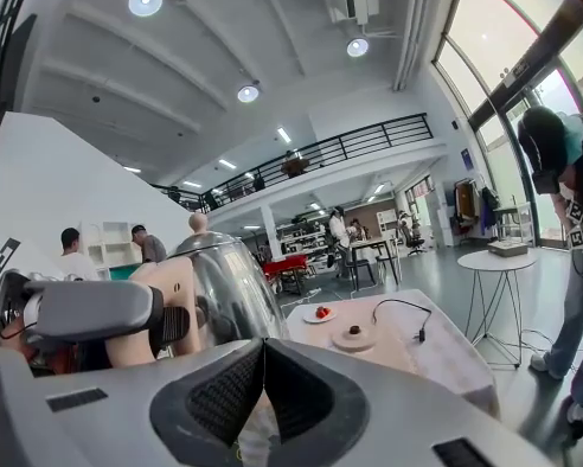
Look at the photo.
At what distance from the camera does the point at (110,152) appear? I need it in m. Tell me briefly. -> Its depth is about 3.61 metres.
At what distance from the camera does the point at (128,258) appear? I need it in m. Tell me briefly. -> Its depth is about 1.86 metres.
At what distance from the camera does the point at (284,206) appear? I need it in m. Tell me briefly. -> Its depth is about 5.56 metres.
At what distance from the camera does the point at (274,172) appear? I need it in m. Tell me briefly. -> Its depth is about 5.18 metres.
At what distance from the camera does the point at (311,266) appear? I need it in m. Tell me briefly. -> Its depth is about 4.61 metres.
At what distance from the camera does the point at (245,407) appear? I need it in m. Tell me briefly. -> Its depth is about 0.07 metres.
